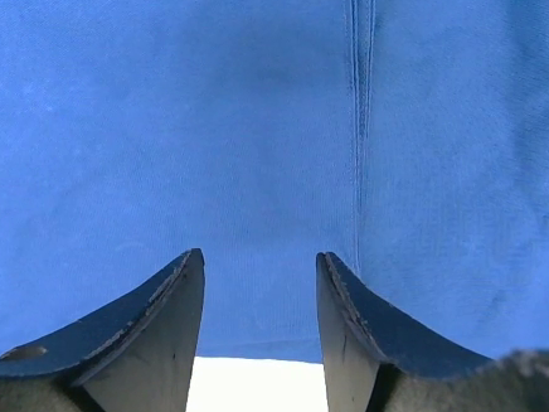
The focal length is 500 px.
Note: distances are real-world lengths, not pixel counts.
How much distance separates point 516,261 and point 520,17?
0.376 ft

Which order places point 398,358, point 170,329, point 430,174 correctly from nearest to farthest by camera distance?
point 398,358 < point 170,329 < point 430,174

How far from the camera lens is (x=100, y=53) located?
0.209 metres

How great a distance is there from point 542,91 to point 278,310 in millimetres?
175

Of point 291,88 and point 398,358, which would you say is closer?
point 398,358

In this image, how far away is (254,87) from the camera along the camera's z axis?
0.723 ft

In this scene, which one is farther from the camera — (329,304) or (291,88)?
(291,88)

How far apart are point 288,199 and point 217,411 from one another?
0.167 metres

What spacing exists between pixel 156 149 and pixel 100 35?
0.055 m

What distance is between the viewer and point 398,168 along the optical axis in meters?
0.243

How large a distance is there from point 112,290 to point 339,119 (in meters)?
0.153

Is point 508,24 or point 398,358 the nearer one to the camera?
point 398,358

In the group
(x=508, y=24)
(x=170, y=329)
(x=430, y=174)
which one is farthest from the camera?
(x=430, y=174)

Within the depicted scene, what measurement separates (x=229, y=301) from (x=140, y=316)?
0.632ft

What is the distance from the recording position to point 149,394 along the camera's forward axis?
0.089 meters

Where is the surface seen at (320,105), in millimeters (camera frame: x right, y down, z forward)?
(21, -46, 227)

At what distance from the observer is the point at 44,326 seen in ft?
0.927

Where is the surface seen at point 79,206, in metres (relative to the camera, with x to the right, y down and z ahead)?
(-0.096, 0.000, 0.245)

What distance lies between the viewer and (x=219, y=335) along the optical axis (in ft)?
0.968

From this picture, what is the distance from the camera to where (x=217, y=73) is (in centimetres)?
21.6

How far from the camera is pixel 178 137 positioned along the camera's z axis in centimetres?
23.0

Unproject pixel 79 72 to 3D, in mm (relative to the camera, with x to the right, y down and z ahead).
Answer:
(-84, -57, 212)

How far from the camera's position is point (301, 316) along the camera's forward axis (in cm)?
29.1
